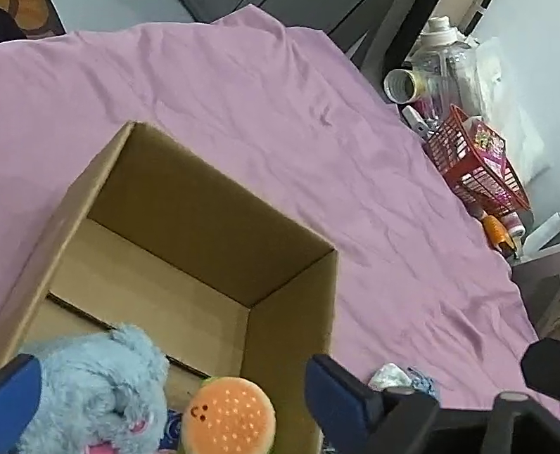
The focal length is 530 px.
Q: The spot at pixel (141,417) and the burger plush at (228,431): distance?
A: The segment joining the spot at pixel (141,417) and the burger plush at (228,431) has a length of 0.049 m.
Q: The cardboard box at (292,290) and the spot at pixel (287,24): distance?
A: The segment joining the cardboard box at (292,290) and the spot at pixel (287,24) has a length of 1.143 m.
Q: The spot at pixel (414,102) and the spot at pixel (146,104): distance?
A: The segment joining the spot at pixel (414,102) and the spot at pixel (146,104) has a length of 0.602 m.
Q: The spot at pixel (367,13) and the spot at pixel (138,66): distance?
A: The segment joining the spot at pixel (367,13) and the spot at pixel (138,66) has a length of 0.924 m.
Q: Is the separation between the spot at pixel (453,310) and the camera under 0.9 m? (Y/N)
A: Y.
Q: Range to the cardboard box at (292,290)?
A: The z-distance from the camera to the cardboard box at (292,290) is 0.342 m.
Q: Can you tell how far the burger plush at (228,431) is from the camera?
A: The distance between the camera and the burger plush at (228,431) comes out to 0.247 m.
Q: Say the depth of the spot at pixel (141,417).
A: Seen from the camera, the spot at pixel (141,417) lies at a depth of 0.219 m.
